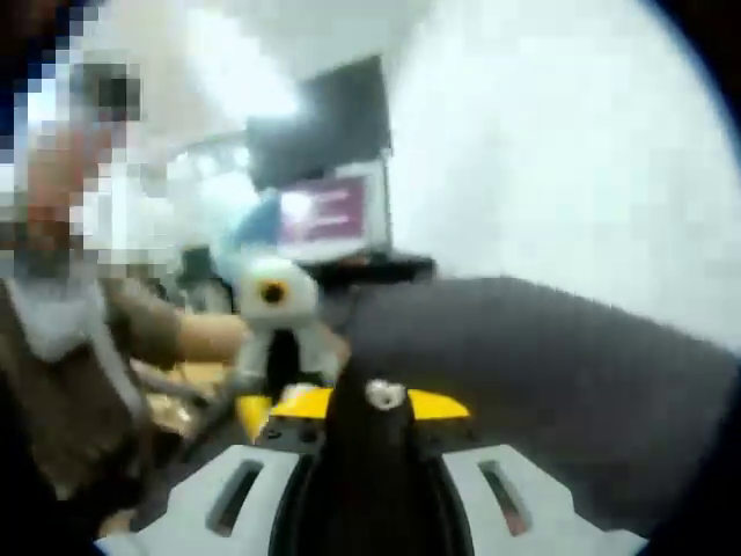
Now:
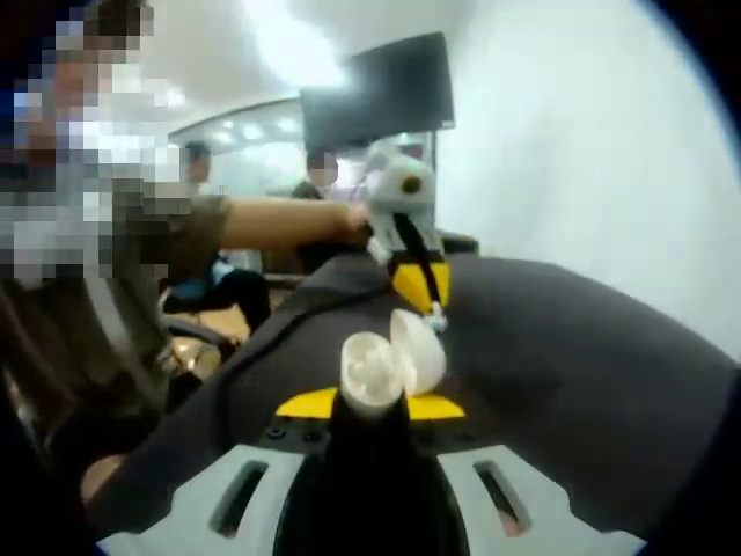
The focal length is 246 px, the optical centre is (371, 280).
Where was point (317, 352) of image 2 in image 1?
hidden
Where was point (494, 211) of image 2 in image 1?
[446, 227]
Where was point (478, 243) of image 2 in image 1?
[435, 262]
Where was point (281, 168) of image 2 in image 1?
[237, 201]
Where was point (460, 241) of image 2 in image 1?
[416, 263]
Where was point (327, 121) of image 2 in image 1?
[272, 157]
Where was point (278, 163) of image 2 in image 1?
[233, 196]
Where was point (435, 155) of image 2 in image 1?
[386, 175]
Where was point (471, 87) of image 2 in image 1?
[416, 104]
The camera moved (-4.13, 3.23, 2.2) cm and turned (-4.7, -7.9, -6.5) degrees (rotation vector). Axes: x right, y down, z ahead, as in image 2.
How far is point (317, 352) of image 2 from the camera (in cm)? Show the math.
In image 1: hidden, so can't triangulate
Depth: about 18.6 cm
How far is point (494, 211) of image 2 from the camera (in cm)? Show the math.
In image 1: (446, 227)
Lens distortion: too large to triangulate
Depth: about 109.0 cm
